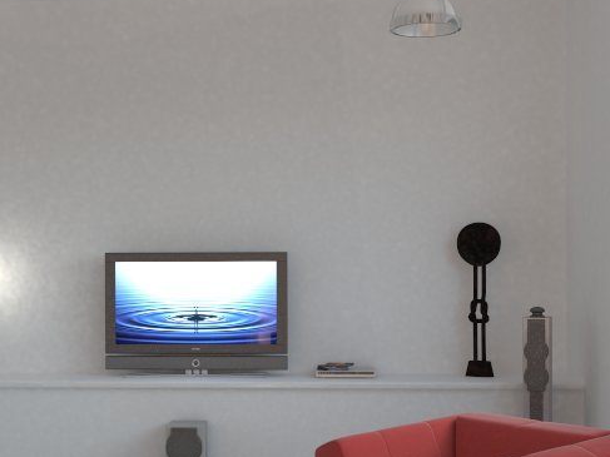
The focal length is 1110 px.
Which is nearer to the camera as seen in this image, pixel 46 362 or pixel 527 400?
pixel 527 400

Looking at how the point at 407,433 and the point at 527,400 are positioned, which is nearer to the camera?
the point at 407,433

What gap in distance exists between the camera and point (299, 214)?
8437mm

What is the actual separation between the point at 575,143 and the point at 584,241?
0.76m

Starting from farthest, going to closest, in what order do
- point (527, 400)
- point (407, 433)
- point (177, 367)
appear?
1. point (177, 367)
2. point (527, 400)
3. point (407, 433)

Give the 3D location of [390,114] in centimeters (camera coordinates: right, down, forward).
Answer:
(64, -86, 845)

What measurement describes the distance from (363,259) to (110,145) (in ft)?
6.95

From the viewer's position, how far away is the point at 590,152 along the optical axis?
760 cm

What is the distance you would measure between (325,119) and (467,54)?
1.17m

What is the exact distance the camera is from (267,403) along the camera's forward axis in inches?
307

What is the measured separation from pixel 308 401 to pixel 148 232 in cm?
183

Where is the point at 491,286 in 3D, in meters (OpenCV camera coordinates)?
(1.40, 0.44, 8.38)

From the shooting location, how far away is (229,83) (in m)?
8.49

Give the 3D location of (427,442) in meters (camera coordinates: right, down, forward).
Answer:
(0.58, 1.01, 5.19)

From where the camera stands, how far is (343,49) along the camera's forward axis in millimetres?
8474

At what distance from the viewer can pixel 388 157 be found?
844 centimetres

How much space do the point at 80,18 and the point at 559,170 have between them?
3.80 m

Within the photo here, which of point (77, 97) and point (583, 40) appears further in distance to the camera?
point (77, 97)

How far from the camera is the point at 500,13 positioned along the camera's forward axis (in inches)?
333

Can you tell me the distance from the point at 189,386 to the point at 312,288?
1.27 meters

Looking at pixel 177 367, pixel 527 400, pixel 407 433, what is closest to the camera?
pixel 407 433

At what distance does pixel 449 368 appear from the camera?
8364 mm

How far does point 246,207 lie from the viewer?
8.45m
